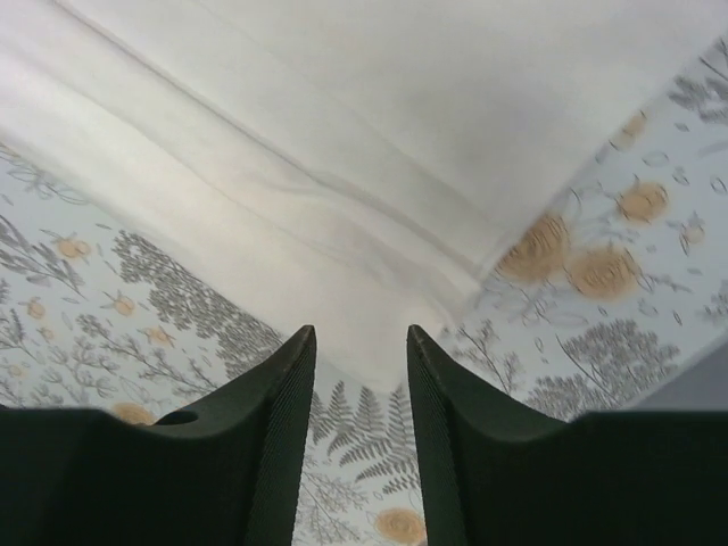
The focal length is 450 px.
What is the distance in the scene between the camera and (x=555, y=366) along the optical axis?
0.834 ft

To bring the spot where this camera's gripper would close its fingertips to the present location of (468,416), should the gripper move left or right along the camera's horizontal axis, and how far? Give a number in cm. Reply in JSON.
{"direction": "right", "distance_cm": 1.9}

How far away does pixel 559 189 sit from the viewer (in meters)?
0.212

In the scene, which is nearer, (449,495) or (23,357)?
(449,495)

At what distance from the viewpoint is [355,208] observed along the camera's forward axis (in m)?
0.232

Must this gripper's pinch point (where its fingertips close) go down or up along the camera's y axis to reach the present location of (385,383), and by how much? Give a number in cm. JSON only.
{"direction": "down", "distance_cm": 4.7}

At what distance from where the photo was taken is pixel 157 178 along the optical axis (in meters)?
0.242

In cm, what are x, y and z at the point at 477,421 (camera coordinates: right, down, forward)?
(1.8, 2.3, 7.2)

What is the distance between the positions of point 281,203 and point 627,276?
0.182 m

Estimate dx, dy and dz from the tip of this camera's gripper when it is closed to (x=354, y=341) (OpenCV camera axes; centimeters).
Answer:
(-0.5, 1.9, 12.0)

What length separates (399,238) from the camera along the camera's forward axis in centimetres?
23.5

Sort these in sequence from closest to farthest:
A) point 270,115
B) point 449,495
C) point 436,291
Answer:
point 449,495 → point 270,115 → point 436,291

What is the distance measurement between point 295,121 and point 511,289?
0.461 feet

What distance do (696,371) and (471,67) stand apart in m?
0.202

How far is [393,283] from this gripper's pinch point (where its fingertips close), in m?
0.101

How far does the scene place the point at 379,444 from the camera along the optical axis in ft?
0.995

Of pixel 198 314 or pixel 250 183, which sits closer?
pixel 250 183

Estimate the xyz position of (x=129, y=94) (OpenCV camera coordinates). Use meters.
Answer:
(-0.119, -0.093, 0.224)

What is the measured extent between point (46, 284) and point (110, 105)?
0.443 ft

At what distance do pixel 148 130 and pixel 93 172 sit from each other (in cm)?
4.5

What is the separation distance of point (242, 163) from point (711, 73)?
213 mm

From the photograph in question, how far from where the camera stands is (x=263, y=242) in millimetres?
249

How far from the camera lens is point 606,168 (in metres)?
0.204

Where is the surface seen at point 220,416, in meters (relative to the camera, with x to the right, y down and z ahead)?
(-0.024, 0.023, 0.075)

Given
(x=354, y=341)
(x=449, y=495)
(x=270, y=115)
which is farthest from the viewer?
(x=354, y=341)

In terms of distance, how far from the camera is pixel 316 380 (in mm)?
287

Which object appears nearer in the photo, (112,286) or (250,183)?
(250,183)
